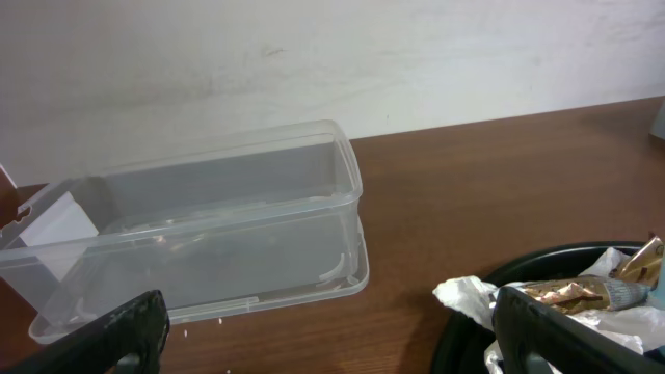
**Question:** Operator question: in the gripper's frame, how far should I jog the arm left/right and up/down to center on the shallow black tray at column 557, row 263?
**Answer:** right 0.200 meters, down 0.120 meters

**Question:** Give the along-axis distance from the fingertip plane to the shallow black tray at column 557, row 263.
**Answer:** 0.168 meters

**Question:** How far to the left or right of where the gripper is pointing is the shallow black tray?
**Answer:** right 0.200 meters

